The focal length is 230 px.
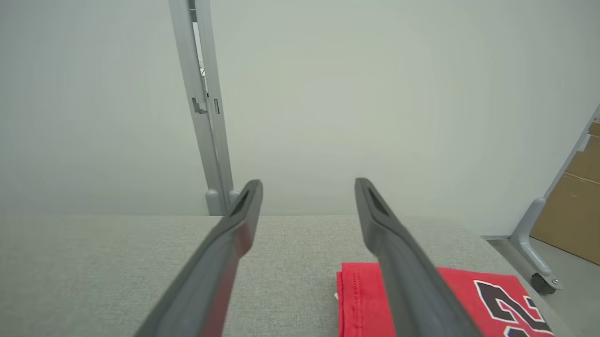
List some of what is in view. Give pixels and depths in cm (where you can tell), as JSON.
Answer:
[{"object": "cardboard box", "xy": [572, 201]}, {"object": "garment", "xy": [361, 304], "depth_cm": 22.3}]

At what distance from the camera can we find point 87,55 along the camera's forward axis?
0.504 meters

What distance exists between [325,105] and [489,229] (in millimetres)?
706

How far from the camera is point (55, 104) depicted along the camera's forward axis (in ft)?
1.818

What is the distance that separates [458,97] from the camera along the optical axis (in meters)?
0.552

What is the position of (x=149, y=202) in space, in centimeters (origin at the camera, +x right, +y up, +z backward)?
(-45.4, -11.2, -69.7)

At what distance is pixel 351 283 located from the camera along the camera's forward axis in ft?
0.782

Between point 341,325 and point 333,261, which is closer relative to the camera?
point 341,325

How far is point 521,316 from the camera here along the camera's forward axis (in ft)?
0.692

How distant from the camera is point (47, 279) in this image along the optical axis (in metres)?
0.266

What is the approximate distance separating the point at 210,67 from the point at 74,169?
0.517m

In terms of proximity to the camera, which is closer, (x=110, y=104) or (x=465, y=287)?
(x=465, y=287)

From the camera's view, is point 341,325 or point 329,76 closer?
point 341,325

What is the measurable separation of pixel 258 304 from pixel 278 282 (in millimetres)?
35

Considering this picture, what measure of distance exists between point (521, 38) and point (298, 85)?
1.683 feet

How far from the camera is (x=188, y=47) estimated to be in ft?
1.648

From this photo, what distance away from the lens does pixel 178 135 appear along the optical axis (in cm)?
59.9

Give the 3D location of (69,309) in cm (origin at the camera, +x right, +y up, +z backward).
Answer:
(-24.9, -15.7, -23.6)
